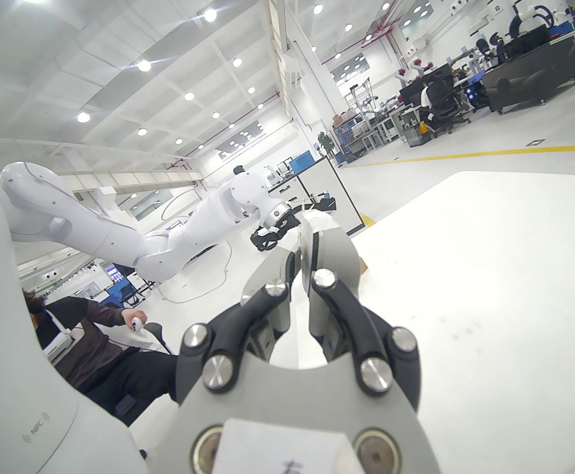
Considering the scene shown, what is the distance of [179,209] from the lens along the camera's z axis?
5.338 meters

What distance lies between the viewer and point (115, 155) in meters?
4.394

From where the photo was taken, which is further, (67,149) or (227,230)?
(67,149)

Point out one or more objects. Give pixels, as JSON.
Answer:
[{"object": "thin silver key", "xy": [304, 234]}]

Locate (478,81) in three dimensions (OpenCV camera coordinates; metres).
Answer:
(3.074, -2.371, 3.258)

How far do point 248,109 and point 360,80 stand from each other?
317.5cm

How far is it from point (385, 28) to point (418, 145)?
4.012 m

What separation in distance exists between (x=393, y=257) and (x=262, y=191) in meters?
0.314

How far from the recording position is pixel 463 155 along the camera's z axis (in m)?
2.458

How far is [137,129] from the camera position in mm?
4207

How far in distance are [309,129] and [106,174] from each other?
4.997 m

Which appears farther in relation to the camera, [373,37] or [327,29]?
[373,37]

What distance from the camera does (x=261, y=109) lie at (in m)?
5.764

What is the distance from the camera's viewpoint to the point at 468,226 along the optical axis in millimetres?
401

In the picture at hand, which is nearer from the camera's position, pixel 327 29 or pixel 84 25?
pixel 84 25

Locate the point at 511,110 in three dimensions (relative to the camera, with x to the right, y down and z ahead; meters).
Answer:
(3.218, -1.677, 2.859)

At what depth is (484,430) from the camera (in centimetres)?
16.2

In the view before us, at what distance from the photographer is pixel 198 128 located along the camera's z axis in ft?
17.945
